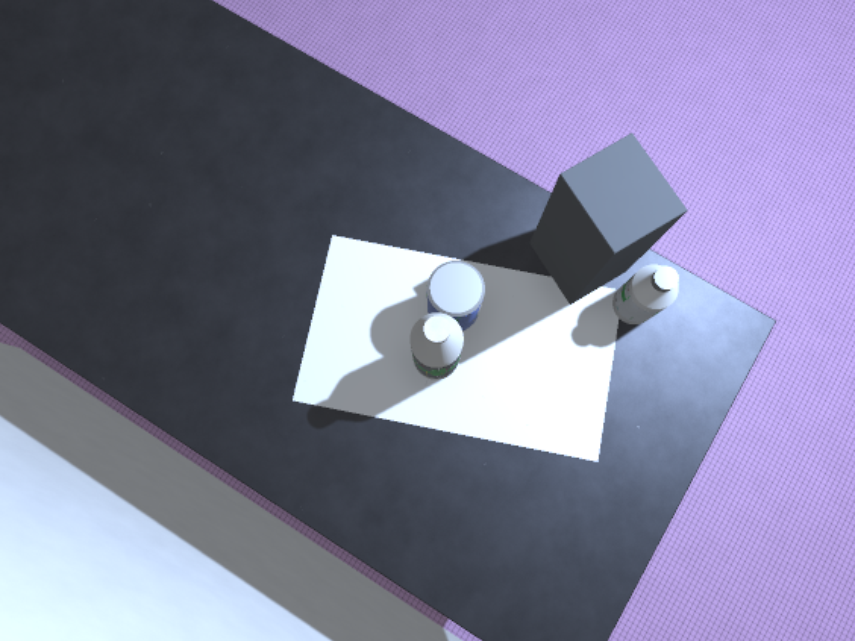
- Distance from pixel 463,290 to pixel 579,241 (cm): 16
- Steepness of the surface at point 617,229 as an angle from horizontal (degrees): 0
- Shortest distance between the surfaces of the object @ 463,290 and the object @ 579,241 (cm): 11
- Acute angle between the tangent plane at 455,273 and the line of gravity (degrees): 90
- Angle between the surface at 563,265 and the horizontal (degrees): 90
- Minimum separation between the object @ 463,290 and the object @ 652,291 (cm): 19
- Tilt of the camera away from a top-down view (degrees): 12
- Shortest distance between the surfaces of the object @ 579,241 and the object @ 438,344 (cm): 17
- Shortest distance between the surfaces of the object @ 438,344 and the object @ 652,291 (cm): 23
